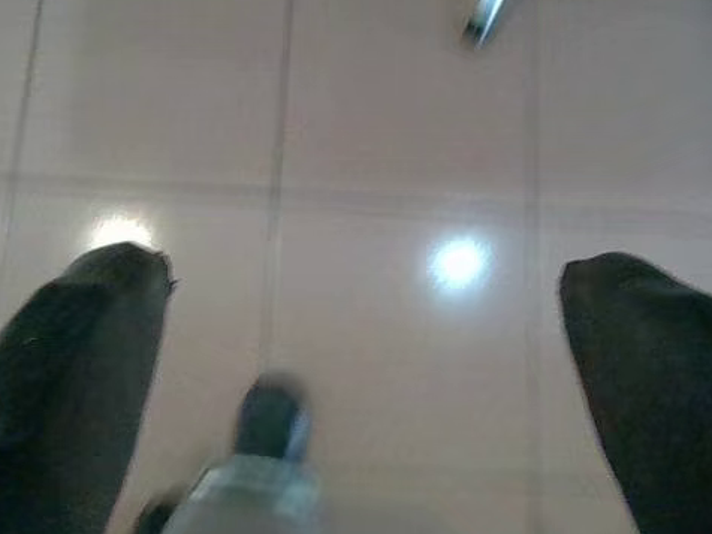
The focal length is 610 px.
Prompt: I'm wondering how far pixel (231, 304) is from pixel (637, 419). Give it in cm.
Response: 60

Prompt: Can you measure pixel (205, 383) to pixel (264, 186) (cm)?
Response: 22

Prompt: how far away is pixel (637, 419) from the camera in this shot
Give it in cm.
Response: 8

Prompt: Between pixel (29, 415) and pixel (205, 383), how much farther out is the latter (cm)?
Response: 58

